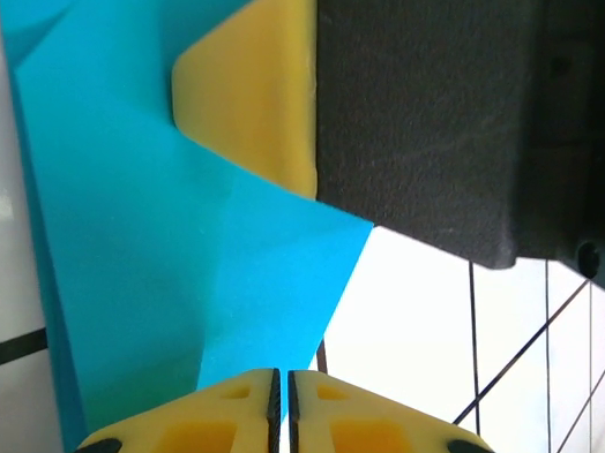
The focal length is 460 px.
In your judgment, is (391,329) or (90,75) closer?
(90,75)

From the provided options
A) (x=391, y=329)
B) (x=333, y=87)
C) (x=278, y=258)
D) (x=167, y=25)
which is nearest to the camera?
(x=333, y=87)

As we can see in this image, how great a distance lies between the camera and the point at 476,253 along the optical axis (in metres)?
0.074

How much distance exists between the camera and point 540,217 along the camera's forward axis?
0.077m

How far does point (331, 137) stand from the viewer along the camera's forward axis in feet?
0.237

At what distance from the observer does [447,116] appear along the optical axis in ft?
0.223

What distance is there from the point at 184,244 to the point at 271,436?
0.152 ft

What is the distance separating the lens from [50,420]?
8.2 cm

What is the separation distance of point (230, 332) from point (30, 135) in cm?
6.2

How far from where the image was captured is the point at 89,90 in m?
0.083

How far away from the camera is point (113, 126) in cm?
8.7

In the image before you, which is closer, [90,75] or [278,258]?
[90,75]

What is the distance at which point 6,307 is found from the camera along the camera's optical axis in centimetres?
7.6

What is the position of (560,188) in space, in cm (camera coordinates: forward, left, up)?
(7.5, -4.2, 0.6)

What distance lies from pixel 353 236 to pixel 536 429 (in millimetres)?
224

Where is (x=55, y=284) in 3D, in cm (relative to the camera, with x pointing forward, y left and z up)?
(8.1, 4.5, -1.1)

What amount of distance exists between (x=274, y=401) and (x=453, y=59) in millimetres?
61

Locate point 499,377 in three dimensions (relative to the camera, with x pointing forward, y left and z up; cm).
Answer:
(23.7, -10.0, -7.7)

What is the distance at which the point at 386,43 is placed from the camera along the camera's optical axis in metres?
0.066

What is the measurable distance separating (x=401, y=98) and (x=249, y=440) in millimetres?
54

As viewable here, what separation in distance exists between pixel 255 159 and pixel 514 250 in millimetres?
45

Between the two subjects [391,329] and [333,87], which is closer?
[333,87]

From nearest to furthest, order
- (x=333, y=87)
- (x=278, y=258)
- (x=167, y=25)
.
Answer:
(x=333, y=87) < (x=167, y=25) < (x=278, y=258)
